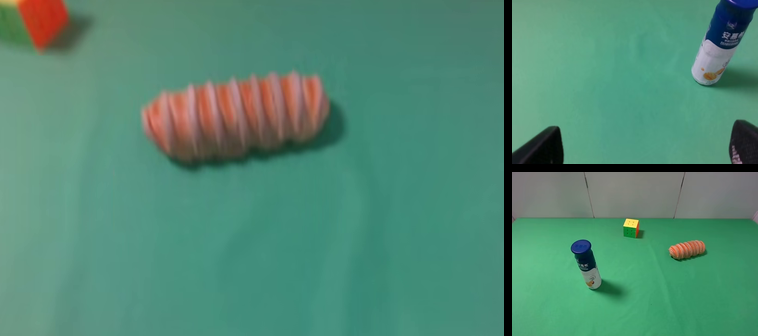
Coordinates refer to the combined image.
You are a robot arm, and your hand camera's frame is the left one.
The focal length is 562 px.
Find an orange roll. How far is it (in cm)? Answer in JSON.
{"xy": [235, 114], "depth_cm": 42.3}
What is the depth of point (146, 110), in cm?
43.6
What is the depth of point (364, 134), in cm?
47.6
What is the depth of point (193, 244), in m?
0.411
